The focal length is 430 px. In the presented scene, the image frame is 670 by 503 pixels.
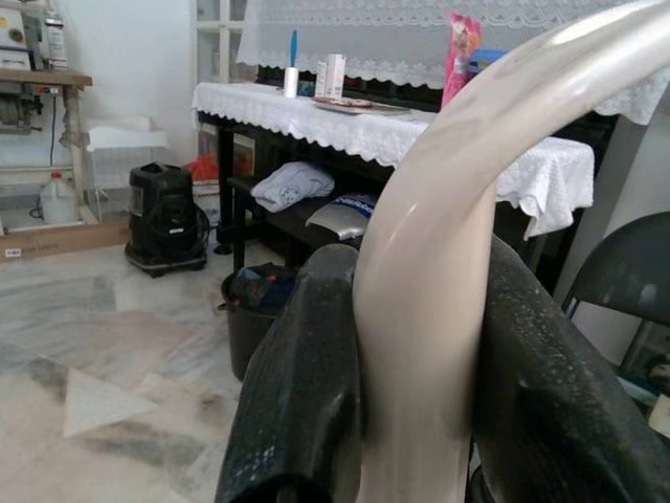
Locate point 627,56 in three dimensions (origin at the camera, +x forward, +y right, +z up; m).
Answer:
(0.067, 0.046, 0.030)

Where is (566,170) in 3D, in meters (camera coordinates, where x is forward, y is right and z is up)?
(0.807, 0.440, 0.146)

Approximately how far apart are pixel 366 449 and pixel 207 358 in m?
1.246

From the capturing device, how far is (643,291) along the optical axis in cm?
62.8

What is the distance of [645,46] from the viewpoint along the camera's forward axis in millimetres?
66

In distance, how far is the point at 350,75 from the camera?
137.7 centimetres

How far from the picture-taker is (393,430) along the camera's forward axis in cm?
7.0

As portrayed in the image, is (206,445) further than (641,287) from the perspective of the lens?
Yes

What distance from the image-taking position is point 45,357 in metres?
1.148

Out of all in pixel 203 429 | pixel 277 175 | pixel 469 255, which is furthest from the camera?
pixel 277 175

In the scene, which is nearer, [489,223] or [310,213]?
[489,223]

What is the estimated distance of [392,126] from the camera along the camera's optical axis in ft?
3.287

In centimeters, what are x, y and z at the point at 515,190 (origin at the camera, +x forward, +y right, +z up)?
(82.0, 34.6, 11.0)

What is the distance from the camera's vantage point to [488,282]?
66 mm

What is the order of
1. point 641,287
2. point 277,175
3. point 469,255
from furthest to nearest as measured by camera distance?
point 277,175, point 641,287, point 469,255

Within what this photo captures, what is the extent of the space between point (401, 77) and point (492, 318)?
51.07 inches

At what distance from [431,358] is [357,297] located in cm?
1.5

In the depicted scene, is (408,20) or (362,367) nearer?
(362,367)

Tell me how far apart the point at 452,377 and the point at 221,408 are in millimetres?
1115

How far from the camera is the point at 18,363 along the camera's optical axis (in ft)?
3.681

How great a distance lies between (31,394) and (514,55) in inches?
51.84

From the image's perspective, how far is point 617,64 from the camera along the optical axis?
67mm

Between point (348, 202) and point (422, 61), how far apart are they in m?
0.462
